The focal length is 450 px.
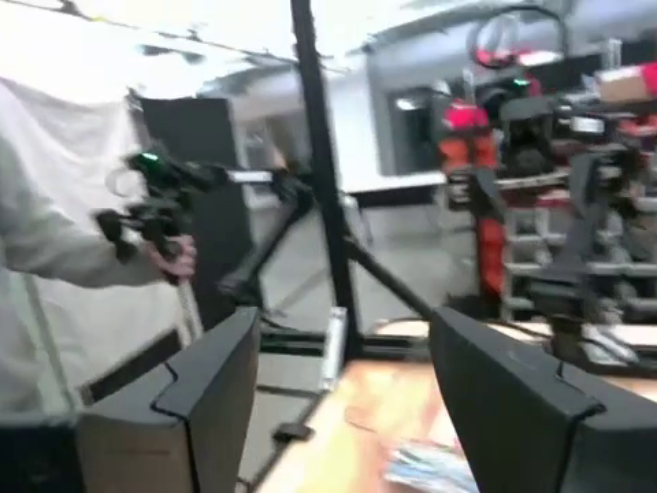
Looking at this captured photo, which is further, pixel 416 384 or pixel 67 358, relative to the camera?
pixel 67 358

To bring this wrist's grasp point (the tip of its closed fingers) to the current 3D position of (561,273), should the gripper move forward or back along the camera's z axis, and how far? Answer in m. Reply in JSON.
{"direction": "forward", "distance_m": 0.564}

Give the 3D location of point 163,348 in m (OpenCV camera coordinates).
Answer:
(-1.051, 0.649, 2.735)

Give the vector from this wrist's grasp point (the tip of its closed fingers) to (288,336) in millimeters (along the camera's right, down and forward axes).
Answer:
(-94, 177, 853)

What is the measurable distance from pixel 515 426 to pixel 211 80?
4786 millimetres

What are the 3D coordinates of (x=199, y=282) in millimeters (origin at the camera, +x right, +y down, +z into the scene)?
(-906, 253, 3025)

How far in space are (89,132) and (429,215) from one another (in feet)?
12.394

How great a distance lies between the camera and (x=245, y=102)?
4803mm

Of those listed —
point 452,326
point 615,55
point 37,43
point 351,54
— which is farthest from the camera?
point 351,54

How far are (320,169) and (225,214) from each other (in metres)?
2.632

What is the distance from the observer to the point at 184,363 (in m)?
0.071

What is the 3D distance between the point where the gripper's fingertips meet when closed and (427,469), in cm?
51.0

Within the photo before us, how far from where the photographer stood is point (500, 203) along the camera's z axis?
19.31 inches

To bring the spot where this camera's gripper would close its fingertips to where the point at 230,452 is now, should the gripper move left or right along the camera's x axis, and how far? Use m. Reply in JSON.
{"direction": "left", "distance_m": 0.022}

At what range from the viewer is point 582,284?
647 mm

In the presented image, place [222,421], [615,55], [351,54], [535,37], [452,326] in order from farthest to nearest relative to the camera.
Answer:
1. [351,54]
2. [535,37]
3. [615,55]
4. [452,326]
5. [222,421]

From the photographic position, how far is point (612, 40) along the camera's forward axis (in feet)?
12.935

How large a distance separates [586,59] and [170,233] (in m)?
4.157

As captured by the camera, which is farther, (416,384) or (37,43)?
(37,43)

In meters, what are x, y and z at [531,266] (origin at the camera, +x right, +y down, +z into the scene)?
(1.012, 0.100, 2.257)

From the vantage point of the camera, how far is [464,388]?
8.9 centimetres

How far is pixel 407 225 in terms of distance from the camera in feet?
17.430

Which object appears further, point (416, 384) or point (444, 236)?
point (444, 236)

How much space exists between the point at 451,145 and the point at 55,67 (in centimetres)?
251.8

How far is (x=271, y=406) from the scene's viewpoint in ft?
2.404

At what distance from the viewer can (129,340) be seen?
2467 mm

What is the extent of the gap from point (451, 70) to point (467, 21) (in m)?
0.495
